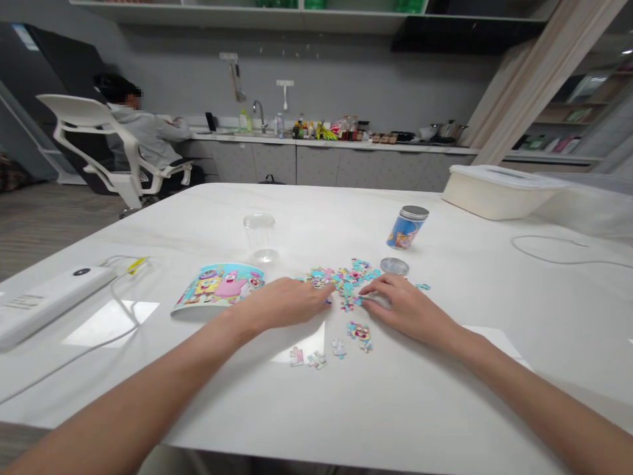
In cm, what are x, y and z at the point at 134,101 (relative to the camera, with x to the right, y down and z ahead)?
(-134.1, -133.5, 151.6)

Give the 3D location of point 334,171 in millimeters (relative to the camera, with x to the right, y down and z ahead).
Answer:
(179, -855, 2002)

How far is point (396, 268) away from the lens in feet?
1.34

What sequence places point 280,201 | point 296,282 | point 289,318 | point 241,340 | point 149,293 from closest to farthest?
1. point 241,340
2. point 289,318
3. point 296,282
4. point 149,293
5. point 280,201

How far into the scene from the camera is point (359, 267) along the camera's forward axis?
0.41 meters

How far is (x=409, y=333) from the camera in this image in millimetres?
254

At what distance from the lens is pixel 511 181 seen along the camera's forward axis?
57.8 cm

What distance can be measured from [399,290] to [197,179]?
7.890 ft

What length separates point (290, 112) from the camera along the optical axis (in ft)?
6.80

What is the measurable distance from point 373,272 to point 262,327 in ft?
0.81

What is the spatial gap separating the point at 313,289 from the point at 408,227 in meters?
0.29

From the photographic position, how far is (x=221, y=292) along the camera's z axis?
293 mm

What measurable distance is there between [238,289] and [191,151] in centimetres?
239.0

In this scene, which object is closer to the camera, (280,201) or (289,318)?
(289,318)

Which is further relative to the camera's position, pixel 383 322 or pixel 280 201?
pixel 280 201

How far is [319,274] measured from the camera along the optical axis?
0.38 meters

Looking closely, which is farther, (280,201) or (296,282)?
(280,201)

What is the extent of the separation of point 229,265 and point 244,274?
42mm

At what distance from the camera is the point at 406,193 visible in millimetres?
827

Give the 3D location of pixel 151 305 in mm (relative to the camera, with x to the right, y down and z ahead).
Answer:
(-253, 139, 312)

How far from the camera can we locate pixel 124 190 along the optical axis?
62.14 inches

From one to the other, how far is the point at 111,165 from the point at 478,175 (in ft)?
7.84

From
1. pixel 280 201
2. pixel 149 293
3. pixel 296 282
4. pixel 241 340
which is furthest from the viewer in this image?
pixel 280 201
